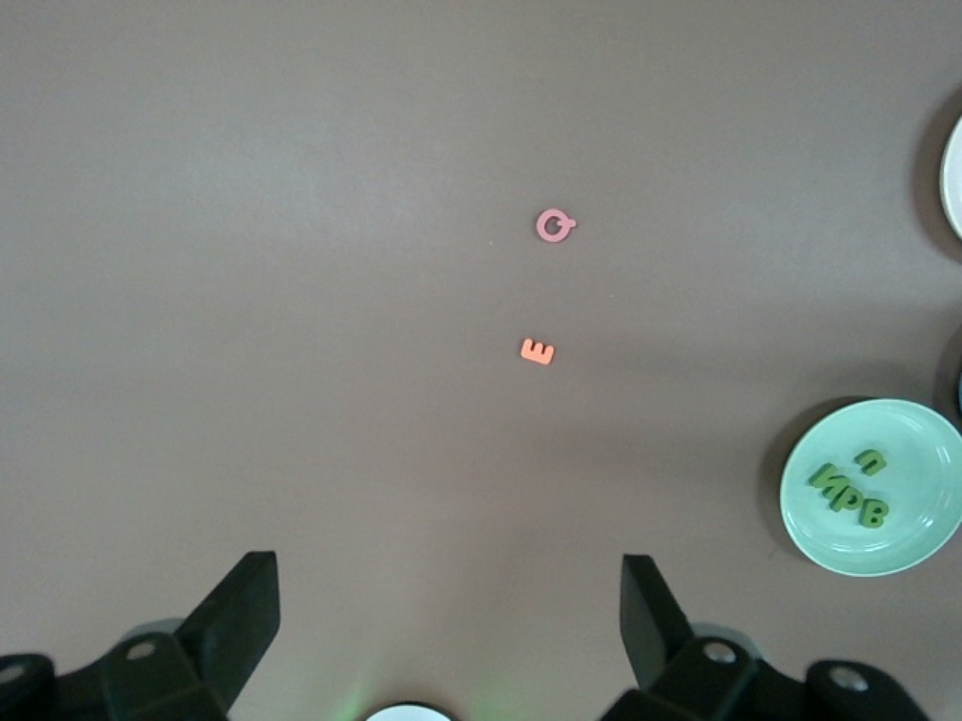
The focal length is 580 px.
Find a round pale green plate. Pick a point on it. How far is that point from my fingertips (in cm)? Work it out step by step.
Where the fingertips would meet: at (449, 587), depth ≈ 16.4 cm
Round pale green plate: at (920, 481), depth ≈ 62.7 cm
Forward = object depth − fingertip depth = 62.7 − 16.4 = 46.3 cm
Right of the fingertips ≈ 48.3 cm
Down from the fingertips ≈ 6.2 cm
Total distance = √(forward² + right² + down²) = √(46.3² + 48.3² + 6.2²) = 67.2 cm
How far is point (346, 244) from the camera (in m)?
0.604
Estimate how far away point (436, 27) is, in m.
0.564
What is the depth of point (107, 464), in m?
0.654
